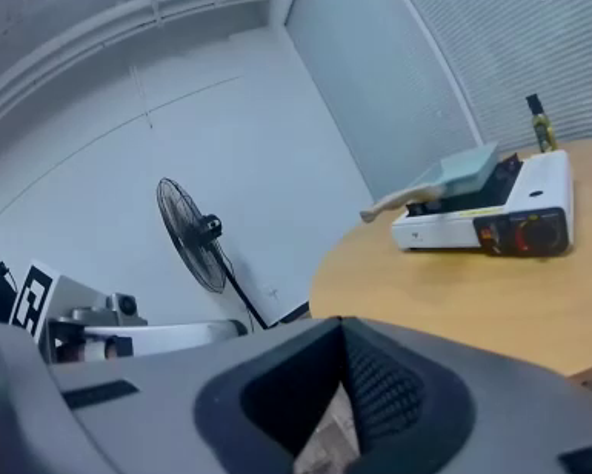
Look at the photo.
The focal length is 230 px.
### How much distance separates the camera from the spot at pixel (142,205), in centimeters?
About 162.2 cm

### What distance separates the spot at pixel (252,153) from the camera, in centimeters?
About 172.6 cm

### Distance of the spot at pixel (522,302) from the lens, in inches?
About 8.2 in

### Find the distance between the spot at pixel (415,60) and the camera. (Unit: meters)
About 0.810 m

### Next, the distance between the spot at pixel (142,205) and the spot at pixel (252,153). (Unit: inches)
About 36.1 in

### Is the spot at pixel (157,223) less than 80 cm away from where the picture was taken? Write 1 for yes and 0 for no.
0

